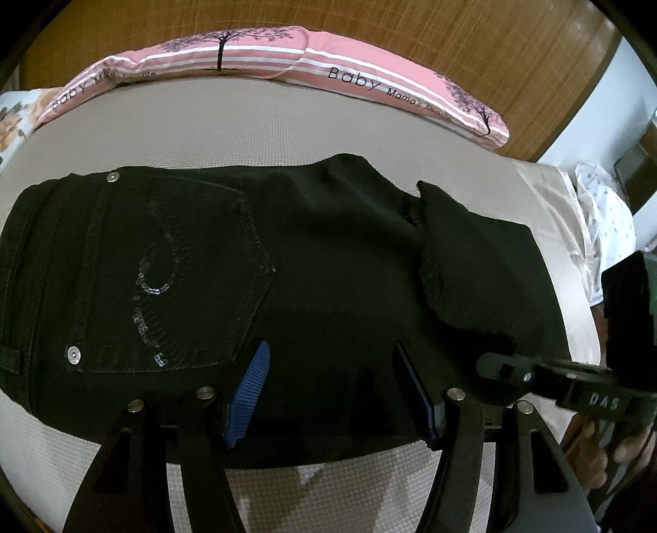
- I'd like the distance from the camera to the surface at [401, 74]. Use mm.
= 353
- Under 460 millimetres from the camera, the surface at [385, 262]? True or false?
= true
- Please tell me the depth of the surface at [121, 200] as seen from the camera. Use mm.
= 113
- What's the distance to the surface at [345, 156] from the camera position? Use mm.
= 206
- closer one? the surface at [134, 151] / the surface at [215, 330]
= surface at [215, 330]
